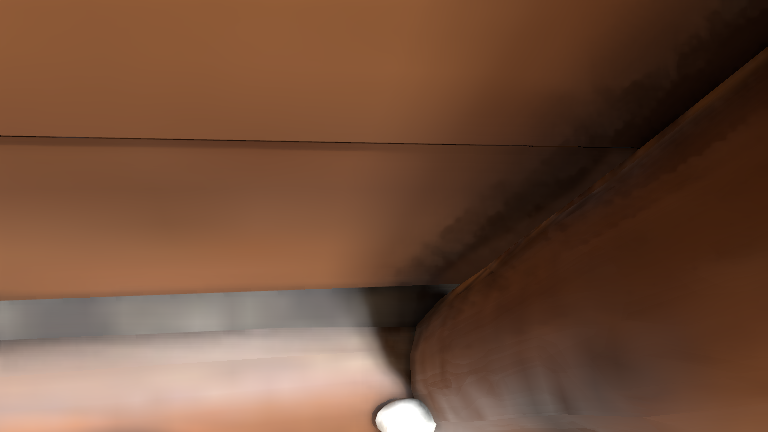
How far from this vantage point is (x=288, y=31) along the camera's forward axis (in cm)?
16.3

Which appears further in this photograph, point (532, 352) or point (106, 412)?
point (106, 412)

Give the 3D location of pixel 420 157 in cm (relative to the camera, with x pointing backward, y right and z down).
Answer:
(-25.5, 1.5, -2.4)

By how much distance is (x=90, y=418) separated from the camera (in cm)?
41.4

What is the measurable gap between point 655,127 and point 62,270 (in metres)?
0.333

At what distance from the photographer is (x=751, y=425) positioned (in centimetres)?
15.9

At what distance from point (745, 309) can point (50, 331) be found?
441 mm

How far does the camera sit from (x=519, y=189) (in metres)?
0.302

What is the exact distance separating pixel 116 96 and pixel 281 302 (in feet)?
1.010

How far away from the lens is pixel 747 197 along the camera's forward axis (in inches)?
5.80

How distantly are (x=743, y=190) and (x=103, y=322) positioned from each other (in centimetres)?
42.5

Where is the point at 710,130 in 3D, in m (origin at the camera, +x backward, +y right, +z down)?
(-0.171, 0.092, -0.024)

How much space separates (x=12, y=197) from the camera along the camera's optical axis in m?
0.258

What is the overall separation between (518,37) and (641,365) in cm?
10.8

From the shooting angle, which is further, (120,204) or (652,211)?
(120,204)

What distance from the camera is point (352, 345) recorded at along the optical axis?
0.477 meters

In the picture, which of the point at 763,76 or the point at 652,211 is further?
the point at 652,211

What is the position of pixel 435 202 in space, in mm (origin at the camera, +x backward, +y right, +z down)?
(-310, 26, -7)

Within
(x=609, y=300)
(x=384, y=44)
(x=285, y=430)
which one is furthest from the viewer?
(x=285, y=430)

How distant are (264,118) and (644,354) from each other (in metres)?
0.143

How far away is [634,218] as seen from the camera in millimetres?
193

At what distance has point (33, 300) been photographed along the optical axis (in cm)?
43.4

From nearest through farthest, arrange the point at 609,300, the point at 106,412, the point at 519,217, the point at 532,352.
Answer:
the point at 609,300 < the point at 532,352 < the point at 519,217 < the point at 106,412
